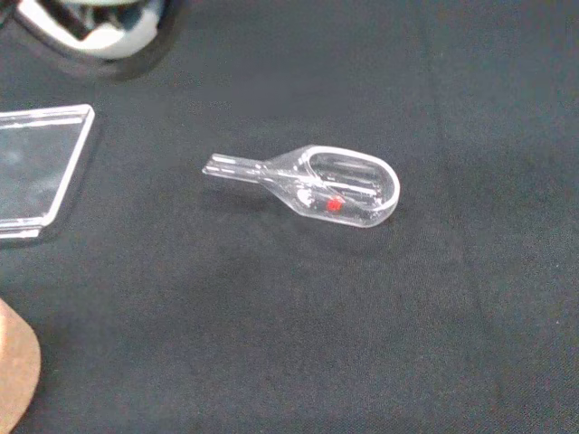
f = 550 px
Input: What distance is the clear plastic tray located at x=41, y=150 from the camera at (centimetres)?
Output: 35.0
